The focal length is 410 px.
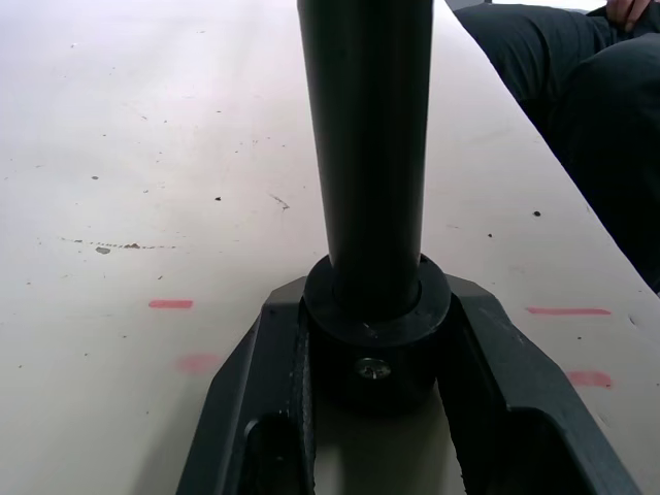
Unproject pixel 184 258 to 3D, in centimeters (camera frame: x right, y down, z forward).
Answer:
(-4.3, 0.4, 11.7)

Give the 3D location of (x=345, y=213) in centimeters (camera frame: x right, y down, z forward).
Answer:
(0.3, -0.5, 6.3)

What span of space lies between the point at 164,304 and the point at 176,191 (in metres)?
0.05

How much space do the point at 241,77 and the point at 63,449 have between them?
0.569 ft

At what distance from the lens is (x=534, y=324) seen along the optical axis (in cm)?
10.4

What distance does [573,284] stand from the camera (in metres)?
0.12

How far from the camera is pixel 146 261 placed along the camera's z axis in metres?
0.12

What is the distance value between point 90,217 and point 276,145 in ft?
0.23

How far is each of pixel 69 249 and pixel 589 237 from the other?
0.16 metres

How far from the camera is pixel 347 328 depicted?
0.07 metres

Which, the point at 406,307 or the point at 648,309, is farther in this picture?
the point at 648,309

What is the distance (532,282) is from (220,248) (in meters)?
0.09

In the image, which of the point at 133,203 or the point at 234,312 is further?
the point at 133,203

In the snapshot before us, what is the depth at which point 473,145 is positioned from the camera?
16.8 centimetres

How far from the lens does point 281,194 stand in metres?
0.14

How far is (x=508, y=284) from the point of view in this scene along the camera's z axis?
114 millimetres

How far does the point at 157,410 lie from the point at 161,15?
0.26 m

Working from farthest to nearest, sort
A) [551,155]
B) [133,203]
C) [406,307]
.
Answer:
[551,155] > [133,203] > [406,307]

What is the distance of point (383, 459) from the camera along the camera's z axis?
8.0 cm

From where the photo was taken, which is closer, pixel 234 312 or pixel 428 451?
pixel 428 451

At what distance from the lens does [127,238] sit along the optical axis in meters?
0.12

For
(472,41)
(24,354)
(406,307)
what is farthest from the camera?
(472,41)

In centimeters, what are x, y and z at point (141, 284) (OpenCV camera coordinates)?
(-5.2, 1.1, 11.0)
